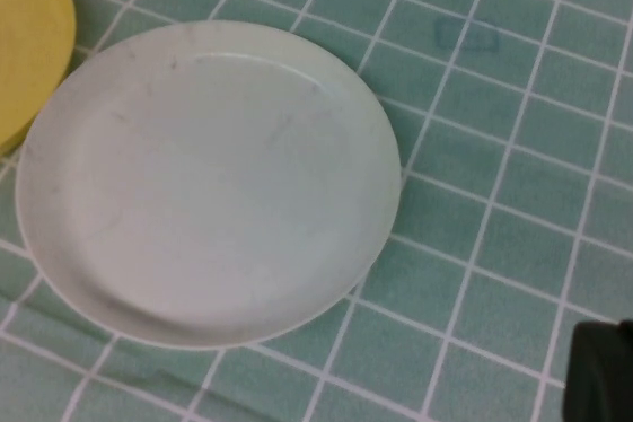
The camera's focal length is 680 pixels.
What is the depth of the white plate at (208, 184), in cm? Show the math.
Real size: about 19.0 cm
Edges: (17, 184), (398, 184)
Size in pixels = 398 - 17 = 381 px
Depth = focal length * real size / size in pixels = 680 * 19.0 / 381 = 33.9 cm
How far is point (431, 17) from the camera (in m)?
0.436
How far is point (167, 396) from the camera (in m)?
0.311
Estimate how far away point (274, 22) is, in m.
0.423
